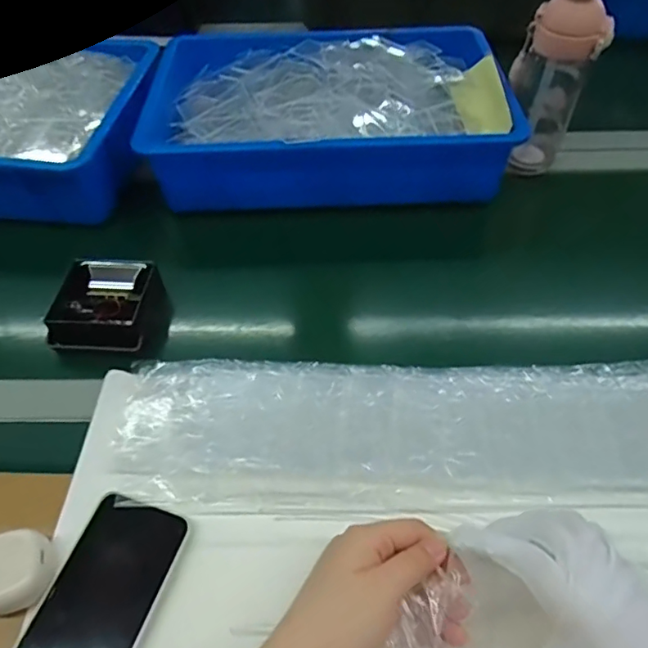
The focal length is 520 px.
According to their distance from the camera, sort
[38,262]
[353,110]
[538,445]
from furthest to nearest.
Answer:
[38,262] > [353,110] > [538,445]

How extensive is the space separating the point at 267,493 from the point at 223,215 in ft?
1.21

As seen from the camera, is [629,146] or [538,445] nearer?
[538,445]

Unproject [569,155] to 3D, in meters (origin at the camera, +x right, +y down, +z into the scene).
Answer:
(0.332, -0.227, 0.705)

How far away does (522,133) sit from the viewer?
551mm

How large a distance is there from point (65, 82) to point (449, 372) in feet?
1.85

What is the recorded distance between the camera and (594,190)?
0.65m

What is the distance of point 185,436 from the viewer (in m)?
0.41

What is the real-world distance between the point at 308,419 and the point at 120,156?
0.40 metres

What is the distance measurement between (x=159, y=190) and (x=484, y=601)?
0.52m

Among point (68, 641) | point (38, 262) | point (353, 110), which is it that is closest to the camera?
point (68, 641)

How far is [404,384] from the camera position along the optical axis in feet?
1.43

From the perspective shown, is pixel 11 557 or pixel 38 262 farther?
pixel 38 262

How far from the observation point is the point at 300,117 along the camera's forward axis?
0.61 meters

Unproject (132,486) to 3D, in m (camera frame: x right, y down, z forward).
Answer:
(-0.145, 0.123, 0.395)

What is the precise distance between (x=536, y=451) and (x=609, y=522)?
6.7 cm

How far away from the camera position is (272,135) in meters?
0.62

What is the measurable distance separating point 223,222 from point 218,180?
64 mm

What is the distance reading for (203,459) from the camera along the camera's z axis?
1.323 ft

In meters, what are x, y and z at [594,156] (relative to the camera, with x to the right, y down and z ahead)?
(0.366, -0.226, 0.706)

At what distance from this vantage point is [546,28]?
1.772 feet

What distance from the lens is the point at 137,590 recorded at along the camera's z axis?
1.169 ft
